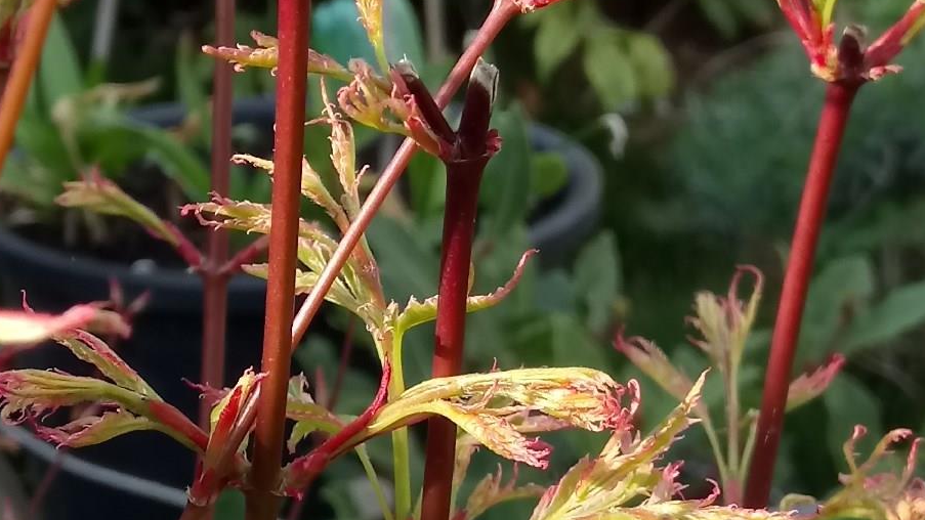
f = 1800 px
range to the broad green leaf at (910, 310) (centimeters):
64
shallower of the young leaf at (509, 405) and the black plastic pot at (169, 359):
young leaf
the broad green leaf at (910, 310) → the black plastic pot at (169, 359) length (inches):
12
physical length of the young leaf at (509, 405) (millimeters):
38
